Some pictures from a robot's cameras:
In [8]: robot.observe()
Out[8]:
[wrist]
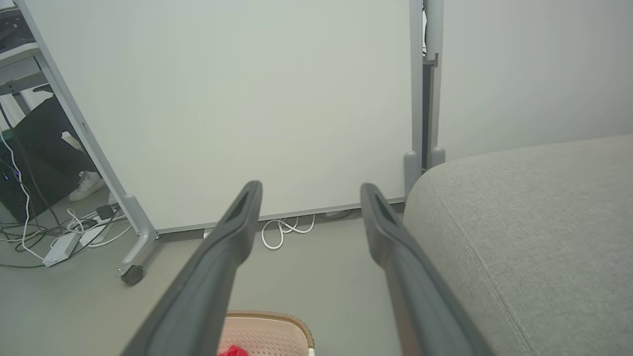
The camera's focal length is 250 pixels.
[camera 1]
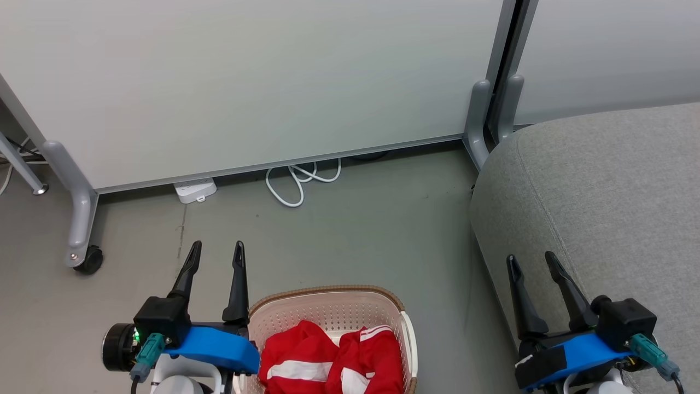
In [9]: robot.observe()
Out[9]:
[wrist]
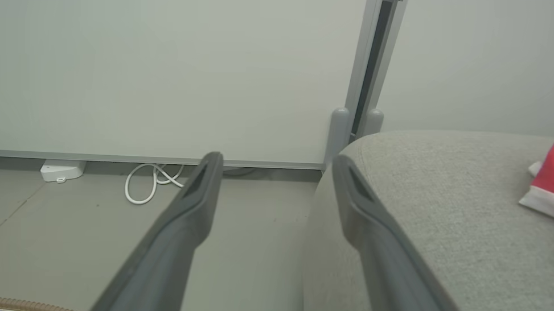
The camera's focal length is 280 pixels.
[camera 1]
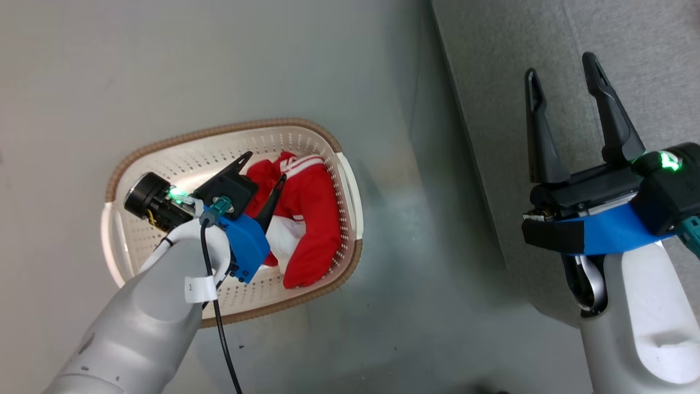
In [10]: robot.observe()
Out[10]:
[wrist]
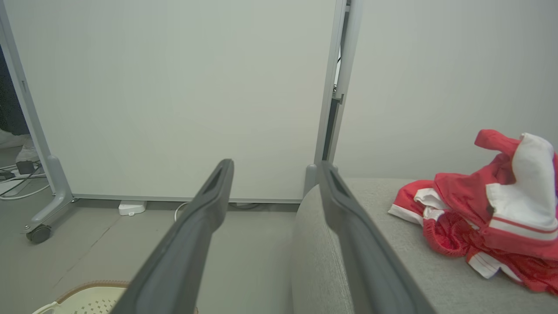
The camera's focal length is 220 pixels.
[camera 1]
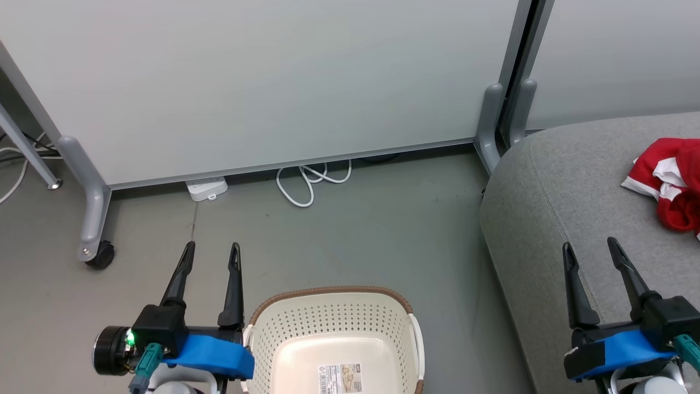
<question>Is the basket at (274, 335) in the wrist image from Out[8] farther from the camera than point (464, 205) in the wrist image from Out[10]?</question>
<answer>Yes.</answer>
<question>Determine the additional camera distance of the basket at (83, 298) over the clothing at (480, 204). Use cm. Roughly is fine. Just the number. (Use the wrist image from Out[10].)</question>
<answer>17</answer>
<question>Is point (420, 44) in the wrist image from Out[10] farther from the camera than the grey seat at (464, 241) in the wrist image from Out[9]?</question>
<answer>Yes.</answer>
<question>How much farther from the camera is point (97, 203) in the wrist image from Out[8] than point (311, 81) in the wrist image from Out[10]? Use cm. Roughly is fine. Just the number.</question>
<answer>76</answer>
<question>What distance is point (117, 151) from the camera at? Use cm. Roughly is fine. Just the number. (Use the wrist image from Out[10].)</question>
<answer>75</answer>
